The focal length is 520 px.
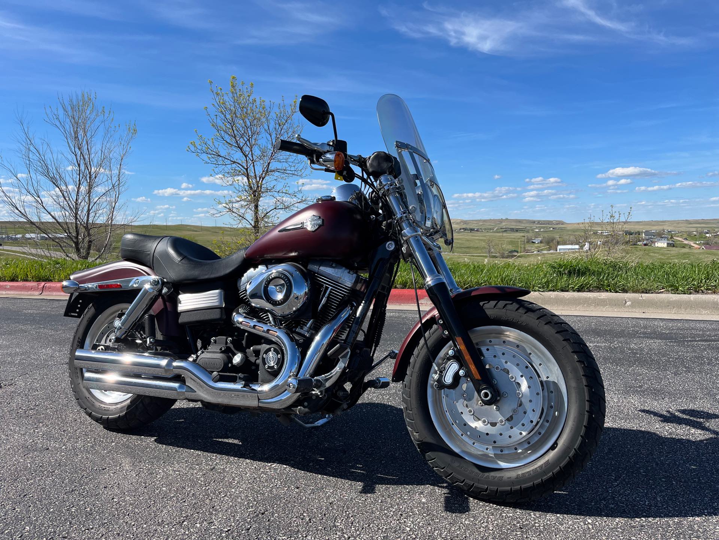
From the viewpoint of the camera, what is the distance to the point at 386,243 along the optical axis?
2.73 metres

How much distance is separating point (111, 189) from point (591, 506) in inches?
653

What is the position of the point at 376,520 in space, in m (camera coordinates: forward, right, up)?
(2.30, 0.08, -1.10)

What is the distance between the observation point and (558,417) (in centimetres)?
236

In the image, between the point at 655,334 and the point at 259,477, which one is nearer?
the point at 259,477

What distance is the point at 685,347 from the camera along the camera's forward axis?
5410mm

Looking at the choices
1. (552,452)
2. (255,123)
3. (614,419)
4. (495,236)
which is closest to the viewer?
(552,452)

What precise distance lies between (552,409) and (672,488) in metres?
0.78

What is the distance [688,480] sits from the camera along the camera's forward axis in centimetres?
261

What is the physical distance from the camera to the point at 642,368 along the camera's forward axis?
4672 mm

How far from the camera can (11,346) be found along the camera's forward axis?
19.0ft

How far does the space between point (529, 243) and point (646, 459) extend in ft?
40.1

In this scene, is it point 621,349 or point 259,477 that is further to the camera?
point 621,349

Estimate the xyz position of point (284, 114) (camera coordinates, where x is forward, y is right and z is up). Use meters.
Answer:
(13.57, -1.94, 4.01)

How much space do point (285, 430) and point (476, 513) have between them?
1.44 m

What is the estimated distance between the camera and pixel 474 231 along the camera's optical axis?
12688mm

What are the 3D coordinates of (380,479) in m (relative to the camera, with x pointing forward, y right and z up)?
(2.68, 0.11, -1.07)

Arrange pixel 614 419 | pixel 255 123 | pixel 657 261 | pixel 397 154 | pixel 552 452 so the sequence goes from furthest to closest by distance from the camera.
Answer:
pixel 255 123 → pixel 657 261 → pixel 614 419 → pixel 397 154 → pixel 552 452

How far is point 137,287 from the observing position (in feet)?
10.7

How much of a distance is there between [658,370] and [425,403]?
307 cm

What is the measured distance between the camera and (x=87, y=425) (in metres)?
3.48

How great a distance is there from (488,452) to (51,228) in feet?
56.8
